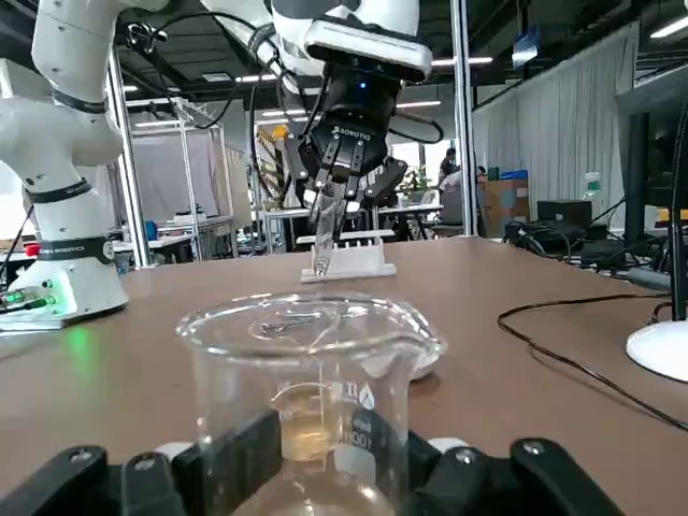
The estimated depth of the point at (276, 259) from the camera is 135.3 centimetres.
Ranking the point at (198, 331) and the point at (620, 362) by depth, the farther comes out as the point at (620, 362).
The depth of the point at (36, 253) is 76.4 centimetres.
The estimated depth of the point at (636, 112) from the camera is 107.9 centimetres.
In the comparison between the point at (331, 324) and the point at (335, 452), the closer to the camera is the point at (335, 452).
